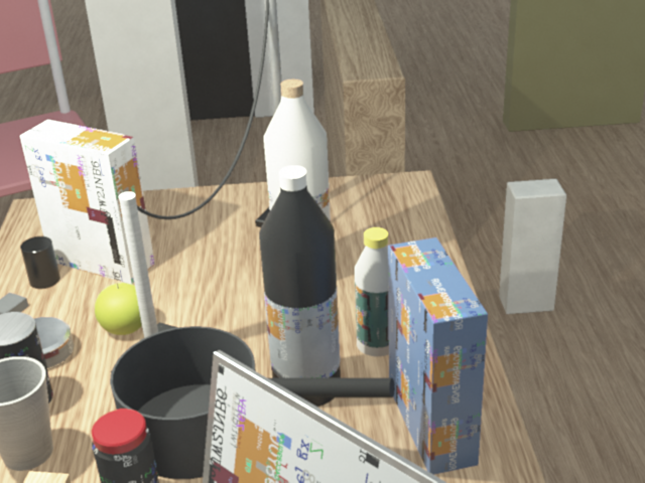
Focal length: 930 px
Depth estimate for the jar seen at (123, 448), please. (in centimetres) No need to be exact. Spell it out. ninety-seven centimetres
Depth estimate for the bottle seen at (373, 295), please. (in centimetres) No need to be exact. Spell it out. one hundred nineteen centimetres
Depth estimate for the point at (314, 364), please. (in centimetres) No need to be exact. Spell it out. one hundred twelve centimetres
